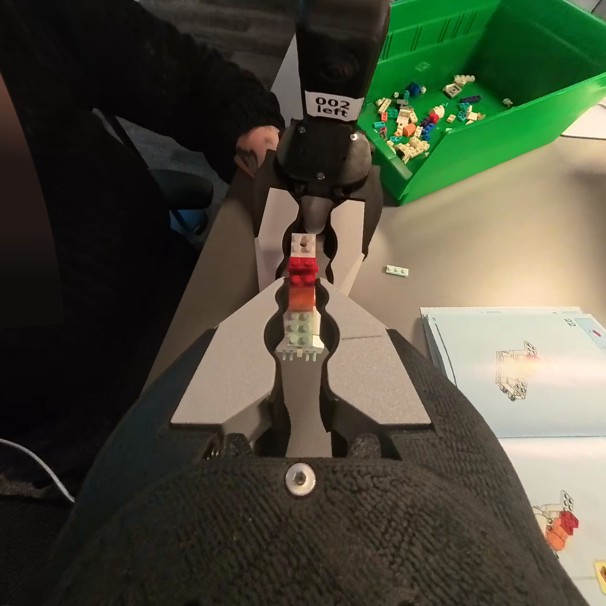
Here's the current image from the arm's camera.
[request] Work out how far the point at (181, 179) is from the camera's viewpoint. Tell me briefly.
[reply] Looks like 19.1 in.
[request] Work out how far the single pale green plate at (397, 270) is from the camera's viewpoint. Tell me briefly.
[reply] Looks like 11.1 in.
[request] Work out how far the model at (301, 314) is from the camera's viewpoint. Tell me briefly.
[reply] Looks like 6.6 in.
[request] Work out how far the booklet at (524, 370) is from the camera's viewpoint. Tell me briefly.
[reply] Looks like 8.9 in.
